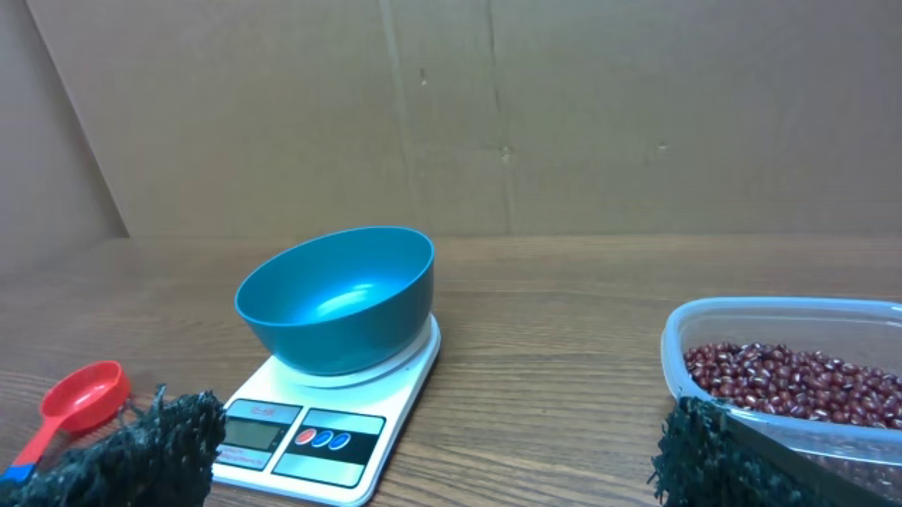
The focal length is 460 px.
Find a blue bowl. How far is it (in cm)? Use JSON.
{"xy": [333, 303], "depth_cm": 45.6}
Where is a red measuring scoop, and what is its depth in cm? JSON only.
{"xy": [86, 399], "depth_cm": 42.5}
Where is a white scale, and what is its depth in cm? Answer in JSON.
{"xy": [314, 424], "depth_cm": 33.9}
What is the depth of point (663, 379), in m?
0.354
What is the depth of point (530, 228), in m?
0.644
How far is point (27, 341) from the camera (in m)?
0.584
